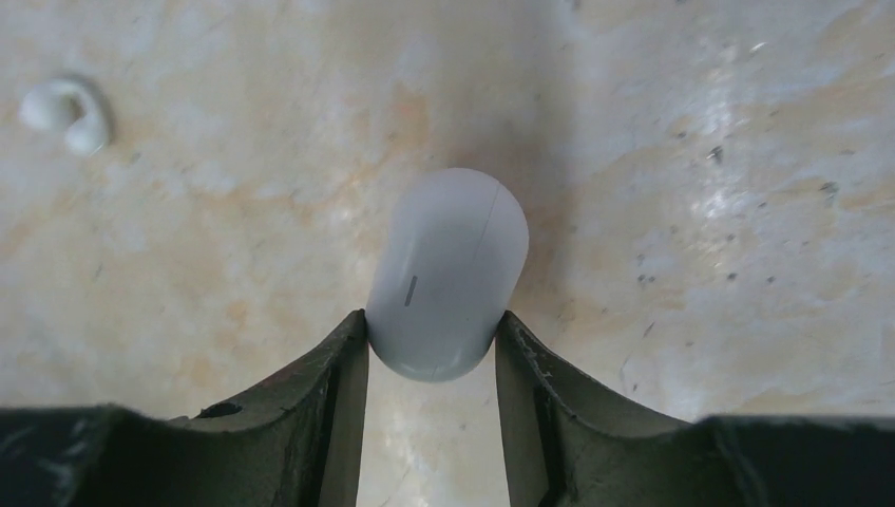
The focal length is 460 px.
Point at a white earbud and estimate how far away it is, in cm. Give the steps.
Location: (60, 108)
Opposite edges: (60, 131), (88, 82)
Apparent span = sqrt((88 - 60)^2 + (131 - 82)^2) = 56 px
Actual span ≈ 2.1 cm
Distance = focal length * actual span / apparent span = 460 * 2.1 / 56 = 17.2 cm
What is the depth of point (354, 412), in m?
0.115
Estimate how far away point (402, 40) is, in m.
0.132
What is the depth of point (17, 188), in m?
0.197
